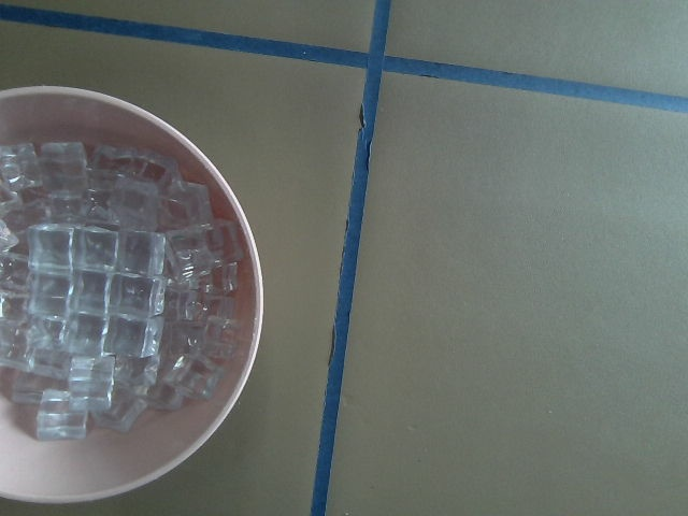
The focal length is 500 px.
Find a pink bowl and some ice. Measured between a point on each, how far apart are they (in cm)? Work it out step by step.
Pink bowl: pixel (111, 462), depth ≈ 26.8 cm
Ice: pixel (58, 421), depth ≈ 28.2 cm
Gap across the image ≈ 4.1 cm
Depth gap = 28.2 - 26.8 = 1.4 cm
Straight-line distance = √(gap across the image² + depth gap²) = √(4.1² + 1.4²) = 4.3 cm
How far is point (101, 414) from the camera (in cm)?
28.7
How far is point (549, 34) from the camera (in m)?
0.333
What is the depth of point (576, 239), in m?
0.341
